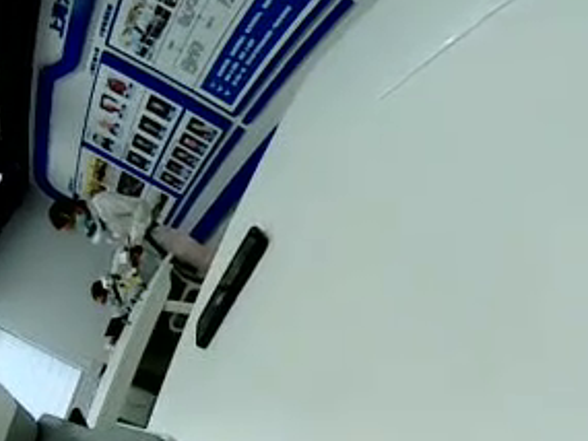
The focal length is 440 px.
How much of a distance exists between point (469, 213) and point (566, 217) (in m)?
0.06

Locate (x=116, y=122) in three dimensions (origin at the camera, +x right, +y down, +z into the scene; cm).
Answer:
(-134.1, -79.4, 310.1)

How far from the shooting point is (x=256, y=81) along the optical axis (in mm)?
2595

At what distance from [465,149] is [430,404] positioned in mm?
151

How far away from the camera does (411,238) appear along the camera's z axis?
0.24 meters

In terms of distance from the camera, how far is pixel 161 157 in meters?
3.29

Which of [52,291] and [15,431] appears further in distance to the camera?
[52,291]

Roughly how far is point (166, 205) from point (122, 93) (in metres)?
1.18

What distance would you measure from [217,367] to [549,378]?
36.0 cm

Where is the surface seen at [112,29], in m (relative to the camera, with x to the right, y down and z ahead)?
(-1.151, -1.269, 2.448)

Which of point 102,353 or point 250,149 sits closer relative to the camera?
point 250,149

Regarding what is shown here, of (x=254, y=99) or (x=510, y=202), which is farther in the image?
(x=254, y=99)

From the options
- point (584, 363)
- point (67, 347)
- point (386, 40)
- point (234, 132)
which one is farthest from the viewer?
point (67, 347)

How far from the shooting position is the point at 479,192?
20.3cm

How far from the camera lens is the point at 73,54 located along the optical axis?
2653 mm

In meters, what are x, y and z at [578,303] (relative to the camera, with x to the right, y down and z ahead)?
(0.092, 0.023, 0.119)

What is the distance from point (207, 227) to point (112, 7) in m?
2.11

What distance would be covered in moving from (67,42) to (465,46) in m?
3.05

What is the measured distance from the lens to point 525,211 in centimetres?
16.7

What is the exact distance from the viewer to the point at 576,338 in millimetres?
112

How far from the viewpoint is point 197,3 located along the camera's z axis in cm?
222.4

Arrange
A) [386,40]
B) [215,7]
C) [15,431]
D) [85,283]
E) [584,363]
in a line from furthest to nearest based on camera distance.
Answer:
[85,283] > [215,7] > [386,40] > [15,431] > [584,363]

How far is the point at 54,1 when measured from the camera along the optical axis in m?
2.32
